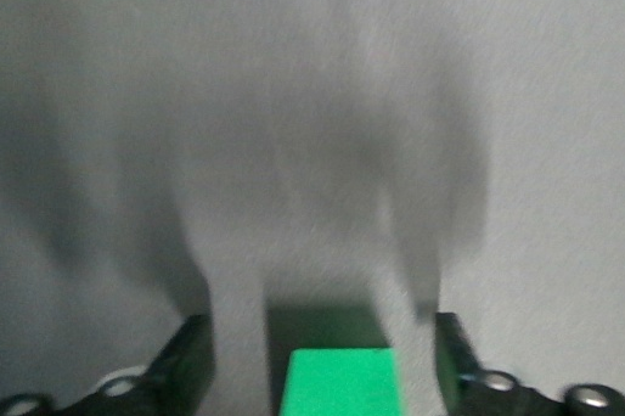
Give the end-effector-frame move to the green cube located at (341, 415), all three parts.
Answer:
right: 0.7 cm; down: 0.3 cm; back: 3.2 cm
